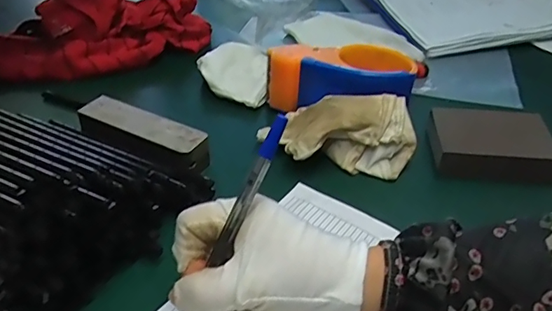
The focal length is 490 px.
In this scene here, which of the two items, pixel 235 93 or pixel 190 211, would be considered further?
pixel 235 93

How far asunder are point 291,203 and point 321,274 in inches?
5.30

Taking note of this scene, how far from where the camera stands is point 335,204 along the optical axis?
378 mm

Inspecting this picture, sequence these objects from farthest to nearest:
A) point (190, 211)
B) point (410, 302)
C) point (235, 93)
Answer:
point (235, 93)
point (190, 211)
point (410, 302)

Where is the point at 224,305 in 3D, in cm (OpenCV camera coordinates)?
(-2.7, 7.8, 25.6)

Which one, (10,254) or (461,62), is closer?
(10,254)

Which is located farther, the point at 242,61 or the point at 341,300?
the point at 242,61

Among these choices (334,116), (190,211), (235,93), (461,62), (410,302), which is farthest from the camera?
(461,62)

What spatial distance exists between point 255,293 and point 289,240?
1.28 inches

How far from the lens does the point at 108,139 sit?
42.6 centimetres

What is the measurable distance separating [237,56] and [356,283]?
340 millimetres

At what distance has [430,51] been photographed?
58.8 cm

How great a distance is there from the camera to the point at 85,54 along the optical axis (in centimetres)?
53.4

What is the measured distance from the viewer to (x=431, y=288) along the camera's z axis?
0.797 feet

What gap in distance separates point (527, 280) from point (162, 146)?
27.3 centimetres

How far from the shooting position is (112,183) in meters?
0.306

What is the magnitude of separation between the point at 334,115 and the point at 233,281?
0.186m

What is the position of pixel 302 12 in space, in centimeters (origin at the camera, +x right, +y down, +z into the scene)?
(3.9, -20.6, 70.8)

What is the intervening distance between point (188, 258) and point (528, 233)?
0.620 feet

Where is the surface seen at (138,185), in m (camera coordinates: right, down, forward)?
(-0.090, 0.020, 0.321)

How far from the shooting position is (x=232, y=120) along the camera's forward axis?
509 mm

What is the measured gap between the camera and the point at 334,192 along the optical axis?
0.419m

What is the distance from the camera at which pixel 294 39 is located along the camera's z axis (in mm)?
626
